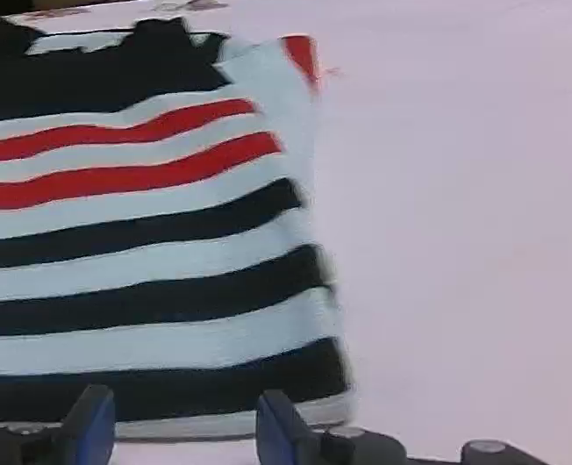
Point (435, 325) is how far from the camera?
Somewhere near 241 millimeters.
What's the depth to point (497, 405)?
I'd estimate 214 millimeters.
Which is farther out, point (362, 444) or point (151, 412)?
Point (151, 412).
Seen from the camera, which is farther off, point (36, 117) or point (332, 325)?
Probably point (36, 117).
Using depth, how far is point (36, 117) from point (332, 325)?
About 189 millimeters apart.
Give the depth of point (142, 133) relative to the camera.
Around 291 millimeters.
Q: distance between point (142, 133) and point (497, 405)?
Around 190 millimeters.
